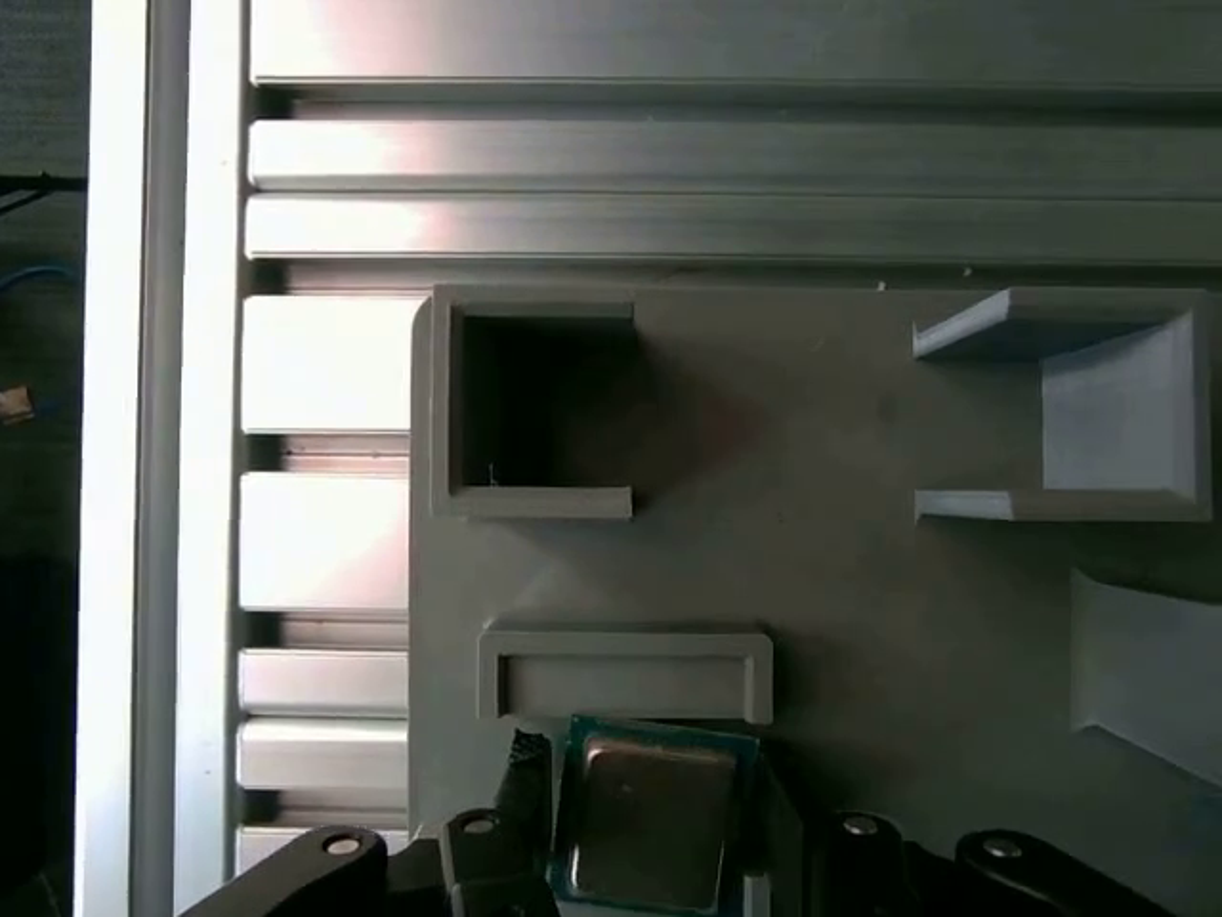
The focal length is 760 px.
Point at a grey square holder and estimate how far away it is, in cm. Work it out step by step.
Location: (1121, 358)
Opposite edges: (1062, 289), (1062, 520)
Span in the image = 520 − 289 = 231 px
True span ≈ 3.8 cm
Depth = focal length × true span ÷ span in the image = 760 × 3.8 ÷ 231 = 12.5 cm
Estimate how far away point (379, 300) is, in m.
0.172
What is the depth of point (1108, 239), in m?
0.169
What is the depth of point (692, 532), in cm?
16.2
